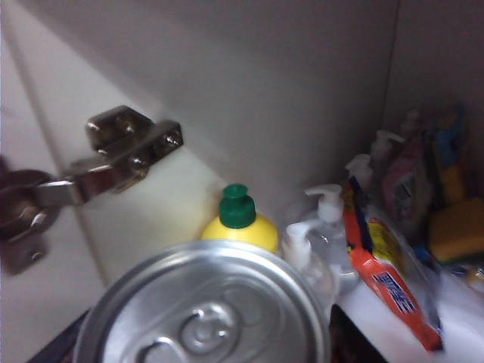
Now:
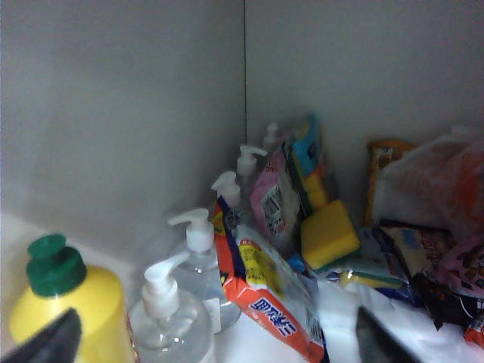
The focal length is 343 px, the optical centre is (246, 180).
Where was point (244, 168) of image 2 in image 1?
[378, 152]
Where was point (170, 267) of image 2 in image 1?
[306, 228]
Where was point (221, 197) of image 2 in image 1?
[353, 177]
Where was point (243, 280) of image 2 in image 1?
[370, 253]
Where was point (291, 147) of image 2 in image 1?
[432, 137]
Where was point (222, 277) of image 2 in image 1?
[349, 247]
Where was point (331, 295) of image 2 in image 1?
[454, 289]
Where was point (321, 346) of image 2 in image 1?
[436, 332]
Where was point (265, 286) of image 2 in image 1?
[389, 263]
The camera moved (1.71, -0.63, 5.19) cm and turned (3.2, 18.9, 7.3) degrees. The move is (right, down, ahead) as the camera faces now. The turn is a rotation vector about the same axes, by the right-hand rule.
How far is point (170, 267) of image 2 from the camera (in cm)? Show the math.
In image 1: (306, 228)
Lens distortion: small
Without the rotation = (306, 228) rotated by (-3.2, -18.9, -7.3) degrees = (199, 247)
Disparity in x = 199 - 170 = 29 px
Pixels from centre = 199 - 246 = -47 px
Depth = (focal length * move right - pixels from centre * move ahead) / disparity = (343 * 1.71 - (-47) * 5.19) / 29 = (586.53 - (-243.93)) / 29 = 830.46 / 29 = 28.6 cm
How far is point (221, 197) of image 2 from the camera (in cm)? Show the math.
In image 1: (353, 177)
Lens distortion: small
Without the rotation = (353, 177) rotated by (-3.2, -18.9, -7.3) degrees = (237, 190)
Disparity in x = 237 - 221 = 16 px
Pixels from centre = 237 - 246 = -9 px
Depth = (focal length * move right - pixels from centre * move ahead) / disparity = (343 * 1.71 - (-9) * 5.19) / 16 = (586.53 - (-46.71)) / 16 = 633.24 / 16 = 39.6 cm
